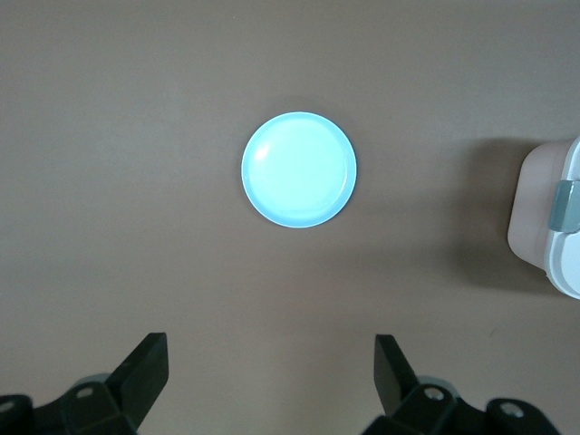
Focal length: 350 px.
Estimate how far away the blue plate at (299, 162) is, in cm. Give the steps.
True span: about 18.6 cm
Edge pixels: (298, 112), (298, 227)
Span in the image = 227 - 112 = 115 px
Distance = focal length * true span / span in the image = 350 * 18.6 / 115 = 56.6 cm
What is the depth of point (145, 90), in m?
0.569
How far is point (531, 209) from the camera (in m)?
0.518
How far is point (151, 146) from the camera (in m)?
0.583
